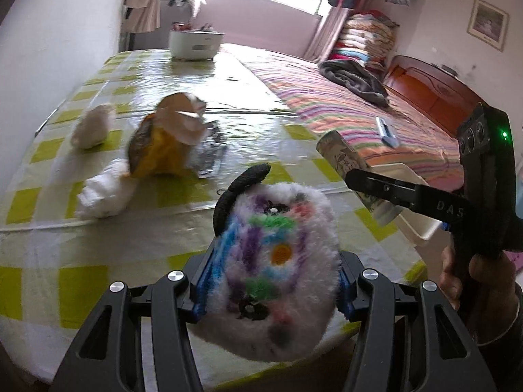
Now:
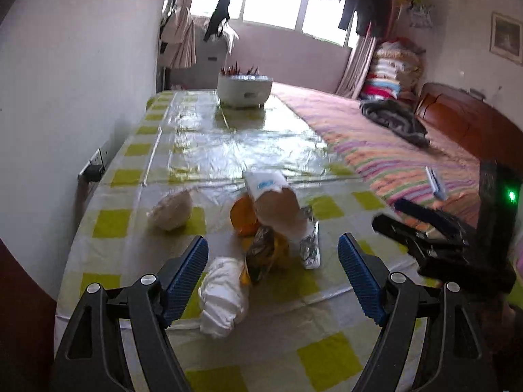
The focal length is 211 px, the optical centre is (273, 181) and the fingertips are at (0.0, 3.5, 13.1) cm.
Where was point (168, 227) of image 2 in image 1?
[87, 146]
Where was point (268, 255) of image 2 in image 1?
[146, 144]
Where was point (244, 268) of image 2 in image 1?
[128, 162]
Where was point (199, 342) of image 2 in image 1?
[82, 239]
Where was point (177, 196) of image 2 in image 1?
[94, 114]
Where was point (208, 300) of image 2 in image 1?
[86, 186]
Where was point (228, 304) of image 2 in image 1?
[100, 187]
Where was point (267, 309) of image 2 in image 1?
[149, 211]
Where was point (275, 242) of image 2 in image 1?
[155, 134]
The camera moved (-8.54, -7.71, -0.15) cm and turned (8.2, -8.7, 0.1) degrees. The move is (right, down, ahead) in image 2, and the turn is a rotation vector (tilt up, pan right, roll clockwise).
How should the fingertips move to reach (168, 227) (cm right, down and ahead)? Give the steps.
Match in image 1: (87, 146)
Lens distortion: too large to triangulate
Depth: about 23.5 cm
Right of the camera: about -13.1 cm
Down from the camera: about 5.8 cm
From the fingertips = (right, down, depth) - fingertips = (-13.1, 5.8, 23.5) - (0.0, 3.5, 13.1) = (-13.1, 2.3, 10.4) cm
If I closed now, would that point be between the fingertips? no
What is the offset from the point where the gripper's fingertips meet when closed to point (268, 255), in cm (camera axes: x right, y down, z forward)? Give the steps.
Match in image 1: (146, 144)
Lens distortion: too large to triangulate
Depth: about 18.9 cm
Right of the camera: about -0.5 cm
Down from the camera: about 6.9 cm
From the fingertips = (right, down, depth) - fingertips = (-0.5, 6.9, 18.9) - (0.0, 3.5, 13.1) = (-0.5, 3.4, 5.8) cm
If I closed now, would that point be between the fingertips? no
